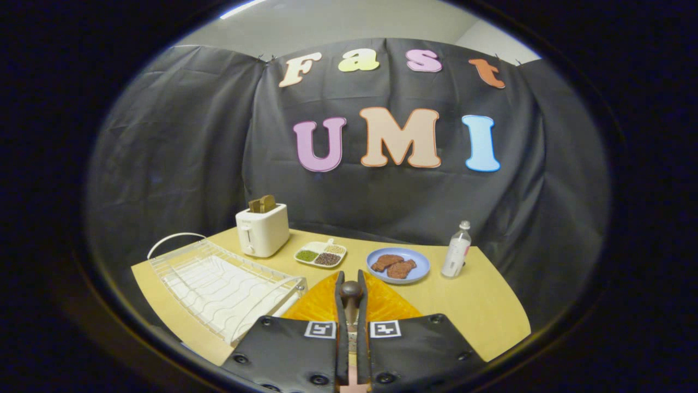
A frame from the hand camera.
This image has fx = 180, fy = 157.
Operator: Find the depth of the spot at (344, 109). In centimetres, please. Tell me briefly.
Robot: Looks like 74.2 centimeters.
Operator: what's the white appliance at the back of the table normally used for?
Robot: toasting bread
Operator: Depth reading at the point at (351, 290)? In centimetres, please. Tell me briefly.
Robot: Somewhere near 10.1 centimeters.
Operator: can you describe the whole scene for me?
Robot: a gripper with orange and black parts reaches over a light wooden table holding a white toaster with bread in it, a wire rack, a divided white dish, a blue plate of brown food and a bottle. behind the table hangs a black cloth with colourful letters spelling "fast umi". the view is round with dark edges, like a fisheye lens.
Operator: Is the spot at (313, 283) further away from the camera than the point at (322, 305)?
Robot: yes
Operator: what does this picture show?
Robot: a robot-style gripper in front of a table with a toaster, some food and a bottle, with big colourful letters on a black backdrop.
